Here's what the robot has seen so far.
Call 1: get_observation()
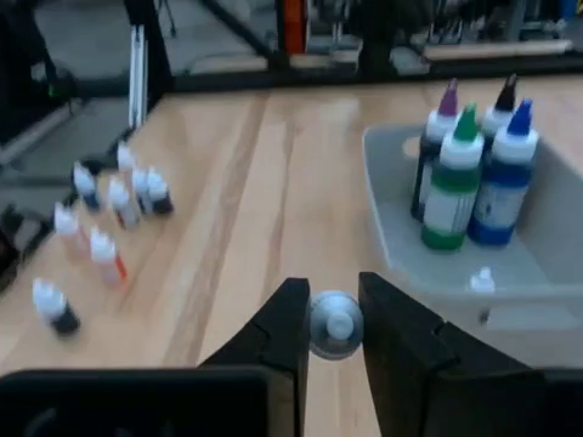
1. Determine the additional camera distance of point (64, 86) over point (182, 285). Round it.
0.37 m behind.
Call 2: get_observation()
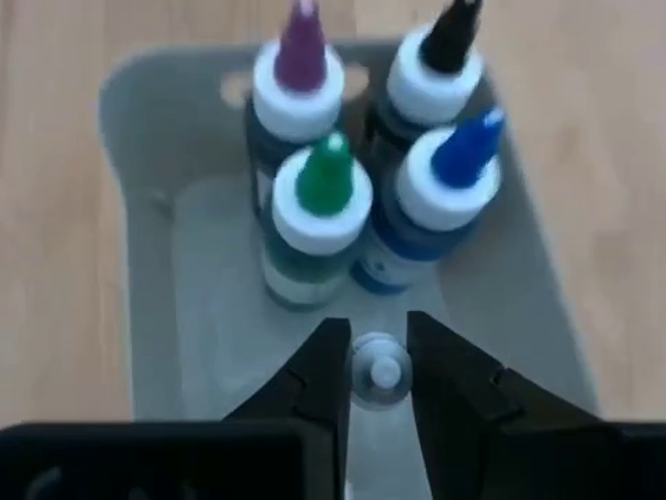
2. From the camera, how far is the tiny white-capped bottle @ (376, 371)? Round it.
Approximately 0.09 m.
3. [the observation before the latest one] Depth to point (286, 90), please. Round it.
About 0.64 m.
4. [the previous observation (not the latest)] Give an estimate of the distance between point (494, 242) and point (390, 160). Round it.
About 0.11 m, straight-line.
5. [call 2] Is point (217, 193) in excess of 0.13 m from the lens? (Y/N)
Y
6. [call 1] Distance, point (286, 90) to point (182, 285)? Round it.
Best guess: 0.42 m.
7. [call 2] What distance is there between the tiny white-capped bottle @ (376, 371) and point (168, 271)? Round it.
It comes to 0.13 m.
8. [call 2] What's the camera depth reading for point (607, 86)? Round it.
It's 0.28 m away.
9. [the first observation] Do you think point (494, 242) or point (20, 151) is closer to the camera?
That's point (494, 242).
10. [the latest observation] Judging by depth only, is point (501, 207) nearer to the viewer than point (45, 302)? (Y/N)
Y
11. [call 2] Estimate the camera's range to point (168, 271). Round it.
Maybe 0.20 m.
